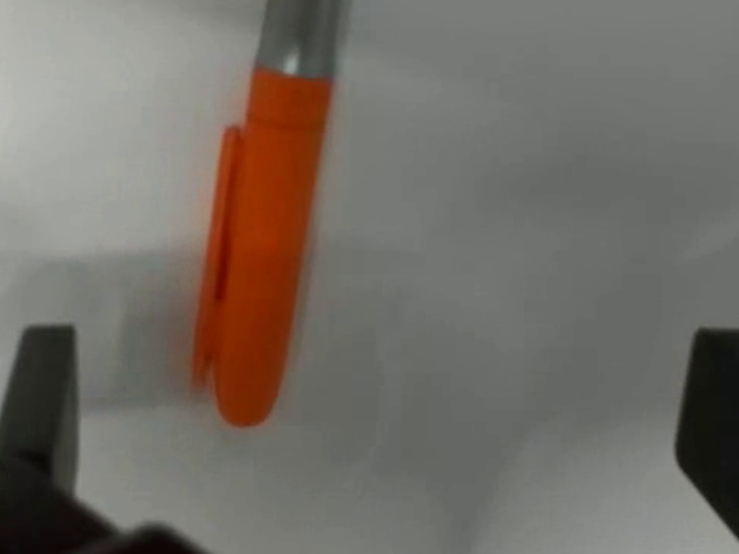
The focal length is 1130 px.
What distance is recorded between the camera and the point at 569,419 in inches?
8.77

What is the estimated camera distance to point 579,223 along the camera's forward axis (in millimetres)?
203

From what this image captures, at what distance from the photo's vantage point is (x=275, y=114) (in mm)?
170

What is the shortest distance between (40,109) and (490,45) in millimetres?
71

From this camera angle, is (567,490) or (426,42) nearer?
(426,42)

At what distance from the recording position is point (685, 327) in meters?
0.22

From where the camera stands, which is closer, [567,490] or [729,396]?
[729,396]

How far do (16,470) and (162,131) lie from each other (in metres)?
0.07

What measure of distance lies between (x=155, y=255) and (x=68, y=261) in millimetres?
14

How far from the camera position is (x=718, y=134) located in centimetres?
20.4

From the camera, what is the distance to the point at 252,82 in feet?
0.56

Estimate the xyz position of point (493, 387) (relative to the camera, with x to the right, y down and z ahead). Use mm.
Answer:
(22, 20, 214)

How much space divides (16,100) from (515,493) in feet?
0.40

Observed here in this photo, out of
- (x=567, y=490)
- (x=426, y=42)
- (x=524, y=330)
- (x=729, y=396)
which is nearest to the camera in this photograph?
(x=729, y=396)

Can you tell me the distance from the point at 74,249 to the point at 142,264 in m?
0.01

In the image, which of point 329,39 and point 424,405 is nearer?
point 329,39

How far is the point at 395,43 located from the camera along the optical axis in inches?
7.01

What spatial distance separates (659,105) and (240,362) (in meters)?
0.08

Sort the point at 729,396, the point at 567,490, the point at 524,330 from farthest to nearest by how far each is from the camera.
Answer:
the point at 567,490, the point at 524,330, the point at 729,396

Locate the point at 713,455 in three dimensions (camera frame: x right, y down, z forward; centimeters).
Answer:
(4.5, 2.4, 16.2)

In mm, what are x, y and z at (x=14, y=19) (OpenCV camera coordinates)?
(-51, -38, 158)

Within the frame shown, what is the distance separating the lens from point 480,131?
0.19 meters

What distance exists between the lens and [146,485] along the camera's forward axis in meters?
0.20
